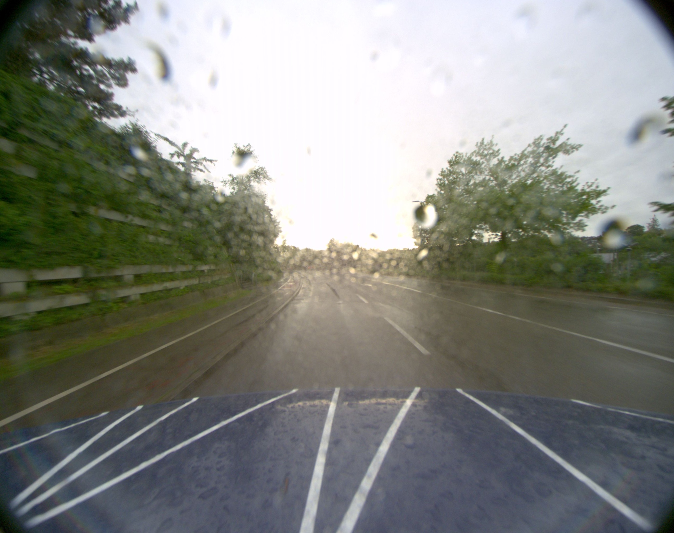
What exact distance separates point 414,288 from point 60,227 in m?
13.7

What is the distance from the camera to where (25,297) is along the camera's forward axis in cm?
465

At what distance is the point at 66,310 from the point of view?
16.5ft

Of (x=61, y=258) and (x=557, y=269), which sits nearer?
(x=61, y=258)

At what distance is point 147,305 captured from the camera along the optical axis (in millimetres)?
7174

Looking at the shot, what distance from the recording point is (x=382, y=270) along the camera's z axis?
111 ft

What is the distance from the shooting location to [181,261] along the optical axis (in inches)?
374

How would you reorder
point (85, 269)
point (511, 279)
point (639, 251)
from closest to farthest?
point (85, 269) < point (511, 279) < point (639, 251)

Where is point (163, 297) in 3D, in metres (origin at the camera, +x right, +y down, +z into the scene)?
(-5.91, 0.97, 8.01)

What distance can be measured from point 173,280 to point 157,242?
1.61 m

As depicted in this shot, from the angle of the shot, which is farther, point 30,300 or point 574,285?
point 574,285

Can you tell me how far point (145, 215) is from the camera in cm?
826

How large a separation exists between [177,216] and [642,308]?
16266mm

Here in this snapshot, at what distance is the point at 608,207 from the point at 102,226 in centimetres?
2339

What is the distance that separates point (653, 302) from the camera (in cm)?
696

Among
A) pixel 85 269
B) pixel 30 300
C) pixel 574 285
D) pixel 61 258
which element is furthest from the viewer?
pixel 574 285

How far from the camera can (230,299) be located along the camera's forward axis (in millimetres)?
11620

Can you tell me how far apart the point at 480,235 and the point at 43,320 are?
25.6 meters

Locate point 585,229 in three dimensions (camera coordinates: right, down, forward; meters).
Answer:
(13.52, -2.16, 12.94)

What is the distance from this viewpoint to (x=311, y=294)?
47.4 ft

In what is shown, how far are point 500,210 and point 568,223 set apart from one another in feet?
12.8

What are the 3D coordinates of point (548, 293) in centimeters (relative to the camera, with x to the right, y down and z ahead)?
(865, 102, 977)

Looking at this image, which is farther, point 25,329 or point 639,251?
point 639,251
